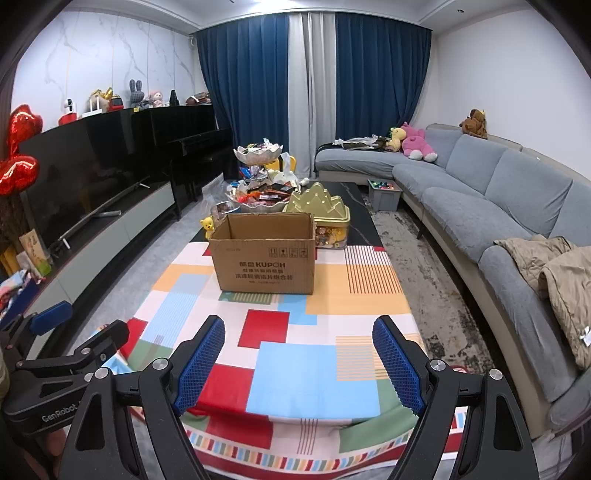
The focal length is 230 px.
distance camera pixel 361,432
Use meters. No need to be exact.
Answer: 0.28
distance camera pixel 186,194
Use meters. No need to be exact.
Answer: 2.08
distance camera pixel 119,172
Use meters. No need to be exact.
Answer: 1.33
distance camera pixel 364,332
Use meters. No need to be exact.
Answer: 0.44
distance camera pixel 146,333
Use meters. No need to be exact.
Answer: 0.43
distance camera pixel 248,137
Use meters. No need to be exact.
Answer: 2.57
